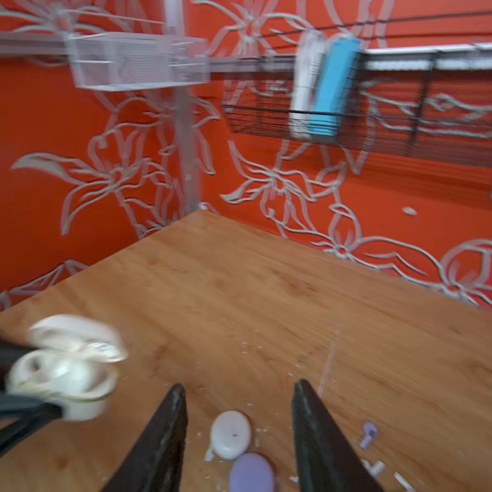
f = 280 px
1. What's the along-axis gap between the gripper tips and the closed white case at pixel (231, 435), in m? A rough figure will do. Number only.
0.13
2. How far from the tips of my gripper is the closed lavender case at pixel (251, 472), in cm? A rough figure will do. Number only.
28
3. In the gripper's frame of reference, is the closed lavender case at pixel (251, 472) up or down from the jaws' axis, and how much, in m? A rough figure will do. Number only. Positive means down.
0.26
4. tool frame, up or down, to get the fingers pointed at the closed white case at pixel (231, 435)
down
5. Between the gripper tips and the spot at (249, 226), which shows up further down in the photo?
the gripper tips
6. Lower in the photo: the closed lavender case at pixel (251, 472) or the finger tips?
the closed lavender case at pixel (251, 472)
